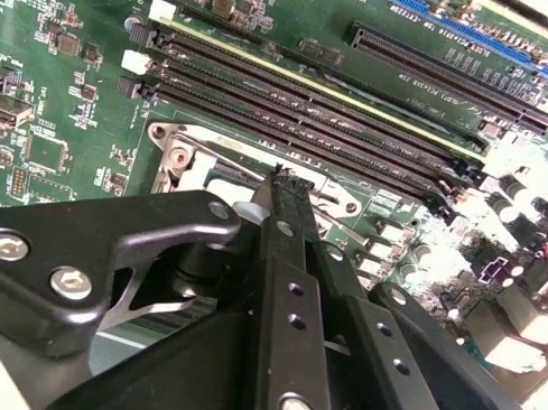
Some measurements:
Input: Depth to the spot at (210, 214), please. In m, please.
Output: 0.110 meters
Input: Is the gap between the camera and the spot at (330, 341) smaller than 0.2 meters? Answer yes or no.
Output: yes
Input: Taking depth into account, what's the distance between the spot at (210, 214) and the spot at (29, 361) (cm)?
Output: 5.5 centimeters
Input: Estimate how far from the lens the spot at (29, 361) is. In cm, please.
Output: 6.4 centimeters
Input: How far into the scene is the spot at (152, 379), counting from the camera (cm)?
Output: 6.4 centimeters
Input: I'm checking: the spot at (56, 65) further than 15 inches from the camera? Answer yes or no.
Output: no
